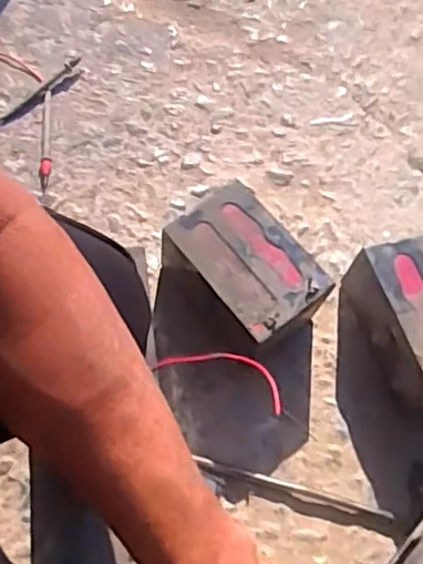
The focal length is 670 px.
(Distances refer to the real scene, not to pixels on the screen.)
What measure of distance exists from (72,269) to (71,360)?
4.8 cm

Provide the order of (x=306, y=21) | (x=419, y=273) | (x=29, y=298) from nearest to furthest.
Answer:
1. (x=29, y=298)
2. (x=419, y=273)
3. (x=306, y=21)

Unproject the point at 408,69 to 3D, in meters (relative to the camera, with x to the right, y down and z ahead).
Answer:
(0.265, -0.287, 0.895)

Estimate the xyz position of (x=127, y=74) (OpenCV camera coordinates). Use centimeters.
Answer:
(-11.1, -27.6, 85.6)

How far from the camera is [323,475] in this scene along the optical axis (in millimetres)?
702

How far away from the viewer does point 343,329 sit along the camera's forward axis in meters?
0.778

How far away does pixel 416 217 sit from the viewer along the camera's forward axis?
2.680 feet

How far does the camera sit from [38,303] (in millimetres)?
337

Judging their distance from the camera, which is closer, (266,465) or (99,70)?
(266,465)

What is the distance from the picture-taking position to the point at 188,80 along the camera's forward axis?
33.88 inches

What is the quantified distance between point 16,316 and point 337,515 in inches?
18.22

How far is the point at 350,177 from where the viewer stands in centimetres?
83.1

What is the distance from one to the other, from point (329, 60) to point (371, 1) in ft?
0.432

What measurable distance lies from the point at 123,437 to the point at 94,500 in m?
0.042

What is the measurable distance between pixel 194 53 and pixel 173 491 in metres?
0.664

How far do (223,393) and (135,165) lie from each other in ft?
0.951

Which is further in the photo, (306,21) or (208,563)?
(306,21)

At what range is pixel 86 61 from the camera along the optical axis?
0.860 meters

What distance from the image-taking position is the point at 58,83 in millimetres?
832

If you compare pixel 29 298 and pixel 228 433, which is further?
pixel 228 433

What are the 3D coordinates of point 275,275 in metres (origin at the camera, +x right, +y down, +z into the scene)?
(0.061, -0.008, 0.661)

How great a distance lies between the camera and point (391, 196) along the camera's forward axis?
82.7cm

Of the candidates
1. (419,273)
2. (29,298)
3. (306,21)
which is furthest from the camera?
(306,21)
